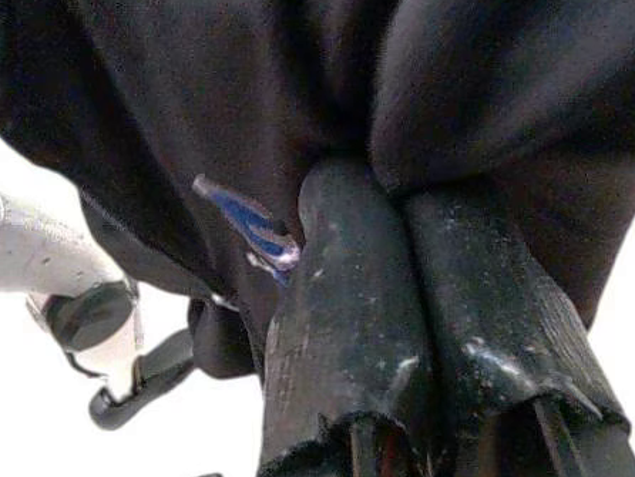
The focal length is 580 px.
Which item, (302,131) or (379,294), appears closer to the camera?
(379,294)

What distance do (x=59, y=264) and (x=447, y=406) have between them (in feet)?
1.312

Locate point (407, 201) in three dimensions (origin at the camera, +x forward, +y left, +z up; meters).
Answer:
(0.071, -0.011, 0.005)

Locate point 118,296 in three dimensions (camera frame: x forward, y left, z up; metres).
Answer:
(0.486, 0.164, -0.048)

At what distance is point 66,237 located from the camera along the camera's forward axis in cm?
40.3

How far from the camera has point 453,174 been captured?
70 mm

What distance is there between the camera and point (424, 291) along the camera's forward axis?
6.2 cm

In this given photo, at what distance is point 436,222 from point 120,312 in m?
0.475

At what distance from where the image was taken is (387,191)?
0.073m

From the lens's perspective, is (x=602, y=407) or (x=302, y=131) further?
(x=302, y=131)

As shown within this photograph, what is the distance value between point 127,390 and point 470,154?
68.3 cm

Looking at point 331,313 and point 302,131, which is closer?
point 331,313

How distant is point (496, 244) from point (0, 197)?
353mm

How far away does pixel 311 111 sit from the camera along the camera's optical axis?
81mm

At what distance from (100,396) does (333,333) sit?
0.722 m

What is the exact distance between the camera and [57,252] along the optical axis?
1.315 feet

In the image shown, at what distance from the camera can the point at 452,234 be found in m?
0.064

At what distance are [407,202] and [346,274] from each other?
0.58 inches

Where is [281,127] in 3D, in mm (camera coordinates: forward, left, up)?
(88, 6, 17)

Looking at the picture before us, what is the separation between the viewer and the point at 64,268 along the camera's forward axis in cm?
41.6

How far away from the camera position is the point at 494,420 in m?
0.056
